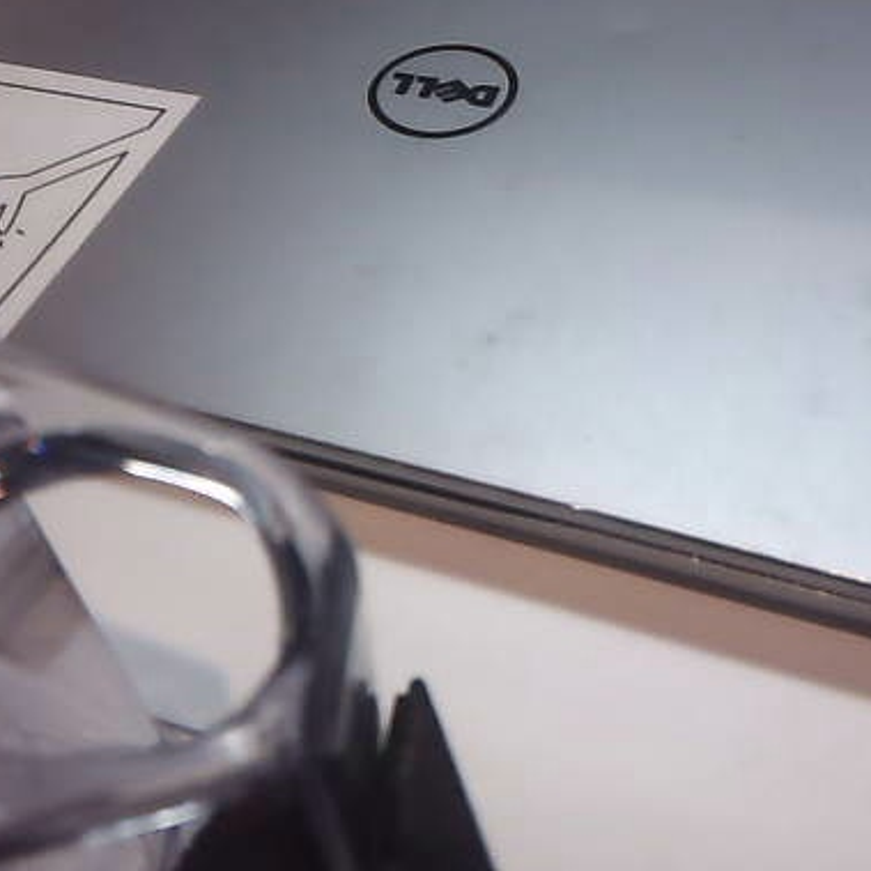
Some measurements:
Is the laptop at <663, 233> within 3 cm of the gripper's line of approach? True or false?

False

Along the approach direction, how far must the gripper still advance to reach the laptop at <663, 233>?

Approx. 150 mm

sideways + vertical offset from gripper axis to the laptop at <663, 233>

51 mm right / 26 mm down

